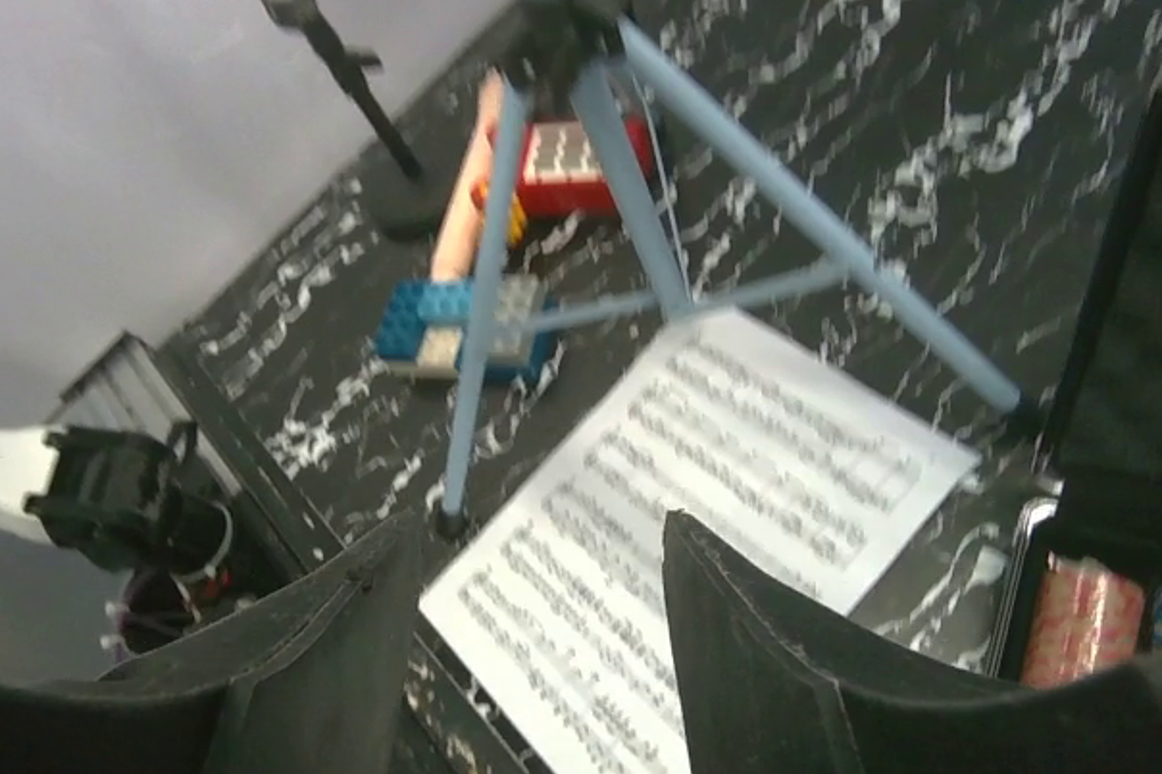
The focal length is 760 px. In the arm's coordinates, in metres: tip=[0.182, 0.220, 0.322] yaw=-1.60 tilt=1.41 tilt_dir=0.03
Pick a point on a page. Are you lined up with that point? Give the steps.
Page: pixel (728, 426)
Going straight down, the gripper lands at: (762, 748)
Gap right in the image ~ 0.005 m, ignoring height (the point only appears left of the landing spot because of the viewpoint)
Gap up in the image ~ 0.190 m
Image right, in the arm's axes = (cos(yaw), sin(yaw)) = (cos(-1.60), sin(-1.60)) = (-0.029, -1.000)
Image up, in the arm's axes = (-sin(yaw), cos(yaw)) = (1.000, -0.029)
Move = gap right * image right + gap up * image up = 0.005 * (-0.029, -1.000) + 0.190 * (1.000, -0.029) = (0.190, -0.011) m
Target = tip + move = (0.182, 0.220) + (0.190, -0.011) = (0.372, 0.209) m
Length of the move = sqrt(0.190**2 + (-0.011)**2) = 0.190 m
Lined up (within 0.02 m)? 0.190 >= 0.02, so no
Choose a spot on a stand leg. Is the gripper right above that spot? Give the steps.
Stand leg: pixel (682, 95)
Going straight down, the gripper lands at: (762, 748)
Gap right in the image ~ 0.030 m, ignoring height (the point only appears left of the landing spot because of the viewpoint)
Gap up in the image ~ 0.227 m
Image right, in the arm's axes = (cos(yaw), sin(yaw)) = (cos(-1.60), sin(-1.60)) = (-0.029, -1.000)
Image up, in the arm's axes = (-sin(yaw), cos(yaw)) = (1.000, -0.029)
Move = gap right * image right + gap up * image up = 0.030 * (-0.029, -1.000) + 0.227 * (1.000, -0.029) = (0.226, -0.037) m
Target = tip + move = (0.182, 0.220) + (0.226, -0.037) = (0.408, 0.183) m
Length of the move = sqrt(0.226**2 + (-0.037)**2) = 0.229 m
Lined up (within 0.02 m)? 0.229 >= 0.02, so no
